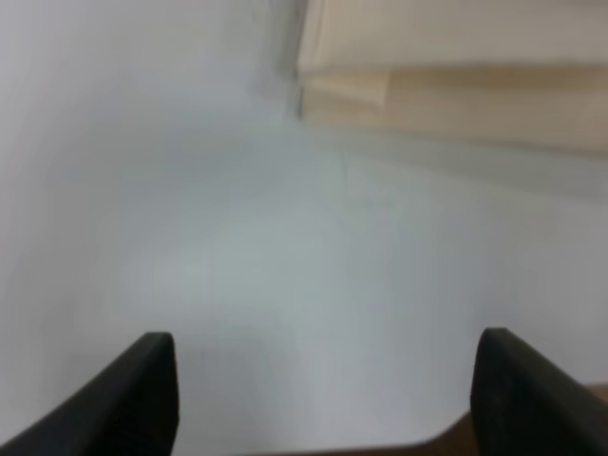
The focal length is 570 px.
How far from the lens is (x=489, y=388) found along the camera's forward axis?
0.375 ft

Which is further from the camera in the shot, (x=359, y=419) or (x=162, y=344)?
(x=359, y=419)

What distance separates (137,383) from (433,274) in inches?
11.51

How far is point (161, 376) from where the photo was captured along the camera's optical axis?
4.39 inches

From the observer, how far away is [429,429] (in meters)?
0.336

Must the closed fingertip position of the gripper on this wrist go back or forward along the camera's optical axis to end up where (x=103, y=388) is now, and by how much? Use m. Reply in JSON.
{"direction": "back", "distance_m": 0.027}

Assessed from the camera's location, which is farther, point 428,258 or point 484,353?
point 428,258

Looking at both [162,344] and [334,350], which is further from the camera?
[334,350]

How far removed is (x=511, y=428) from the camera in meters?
0.105

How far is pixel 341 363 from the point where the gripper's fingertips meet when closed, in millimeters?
230

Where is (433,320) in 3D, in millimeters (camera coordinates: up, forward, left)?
(-55, 360, -77)

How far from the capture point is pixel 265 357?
0.347m

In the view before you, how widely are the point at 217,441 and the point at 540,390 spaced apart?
268 mm

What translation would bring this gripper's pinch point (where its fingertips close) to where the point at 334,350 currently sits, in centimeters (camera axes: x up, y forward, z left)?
(-4.2, 22.7, -1.2)

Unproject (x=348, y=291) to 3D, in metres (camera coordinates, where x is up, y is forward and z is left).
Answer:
(-0.038, 0.364, -0.025)

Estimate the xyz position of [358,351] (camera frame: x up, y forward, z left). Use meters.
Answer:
(-0.073, 0.351, -0.030)

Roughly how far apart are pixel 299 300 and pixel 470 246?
0.117 meters

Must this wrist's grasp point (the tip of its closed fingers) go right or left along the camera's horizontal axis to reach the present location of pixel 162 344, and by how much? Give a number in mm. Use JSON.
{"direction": "left", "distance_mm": 32}

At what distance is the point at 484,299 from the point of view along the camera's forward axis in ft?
1.200

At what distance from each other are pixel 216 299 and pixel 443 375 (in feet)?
0.476

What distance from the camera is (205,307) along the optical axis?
35.5 cm

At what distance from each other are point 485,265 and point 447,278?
27mm

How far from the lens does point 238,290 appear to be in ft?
1.179

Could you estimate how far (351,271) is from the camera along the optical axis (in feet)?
1.207

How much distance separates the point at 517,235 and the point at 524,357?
0.291 meters
